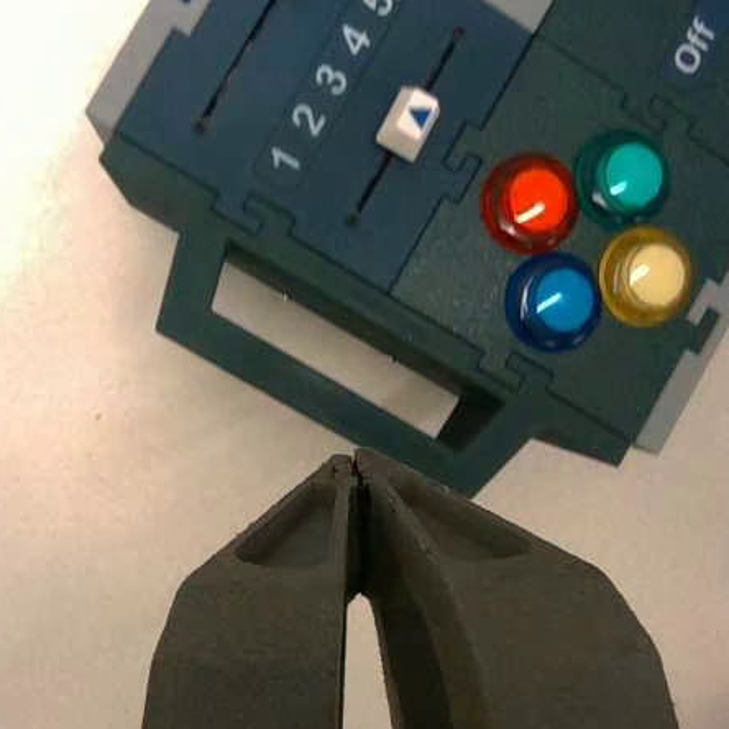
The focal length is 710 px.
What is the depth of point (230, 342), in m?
0.23
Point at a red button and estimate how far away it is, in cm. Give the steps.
Pixel: (527, 191)
Edges: (521, 156), (537, 251)
Apparent size = sqrt((537 - 521)^2 + (251 - 156)^2) = 96 px
Real size ≈ 3.1 cm
Distance = focal length * real size / apparent size = 710 * 3.1 / 96 = 22.9 cm
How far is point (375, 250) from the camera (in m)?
0.23
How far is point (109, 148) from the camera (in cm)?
22.0
